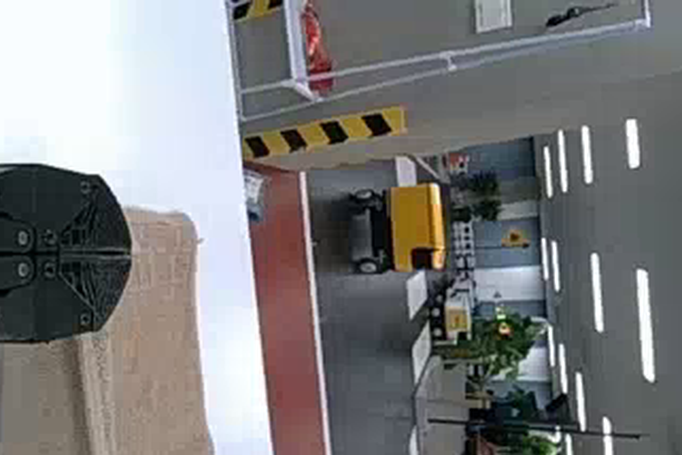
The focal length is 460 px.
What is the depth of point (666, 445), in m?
4.841
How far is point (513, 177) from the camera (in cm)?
1269.5
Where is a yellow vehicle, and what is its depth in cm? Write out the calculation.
Position in the image: (404, 209)
Edge pixels: (396, 187), (402, 272)
Size in the image = sqrt((402 - 396)^2 + (272 - 187)^2) = 85 px
True size ≈ 72.7 cm
Distance from the camera = focal length * true size / size in the image = 460 * 72.7 / 85 = 393.4 cm
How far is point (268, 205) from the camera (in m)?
2.561
